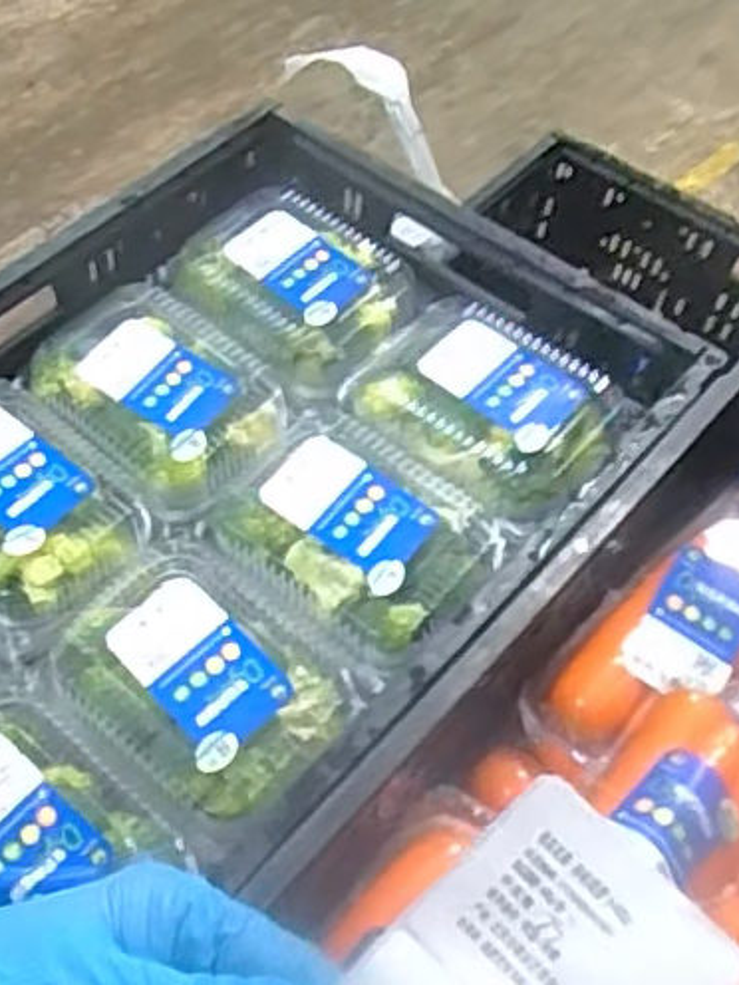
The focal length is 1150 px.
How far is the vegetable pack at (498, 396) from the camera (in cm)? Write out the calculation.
Opposite edges: (390, 339), (593, 478)
Real size ≈ 16.6 cm
Size in the image = √((593 − 390)² + (478 − 339)²) = 246 px
Distance = focal length × real size ÷ size in the image = 1150 × 16.6 ÷ 246 = 77.6 cm
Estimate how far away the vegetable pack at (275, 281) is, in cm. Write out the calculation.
Opposite edges: (208, 224), (372, 351)
Real size ≈ 15.4 cm
Size in the image = √((372 − 208)² + (351 − 224)²) = 207 px
Distance = focal length × real size ÷ size in the image = 1150 × 15.4 ÷ 207 = 85.6 cm
